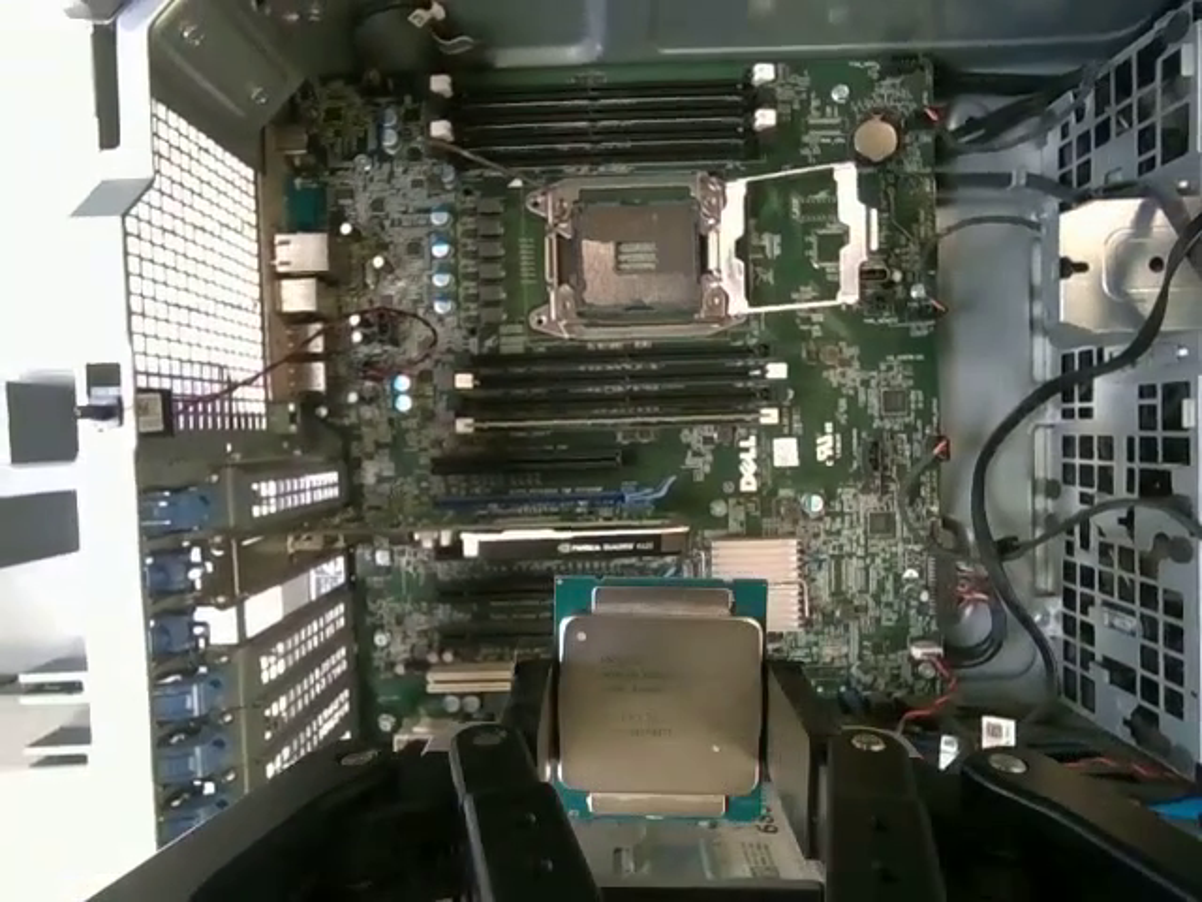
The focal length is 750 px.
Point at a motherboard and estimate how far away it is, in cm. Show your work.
Location: (635, 290)
Edges: (329, 408), (936, 372)
Size in the image = √((936 - 329)² + (408 - 372)²) = 608 px
Actual size ≈ 29.2 cm
Distance from the camera = focal length · actual size / size in the image = 750 · 29.2 / 608 = 36.0 cm
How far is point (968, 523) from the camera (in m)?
0.372
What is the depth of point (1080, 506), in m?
0.349
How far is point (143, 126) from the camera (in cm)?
21.9
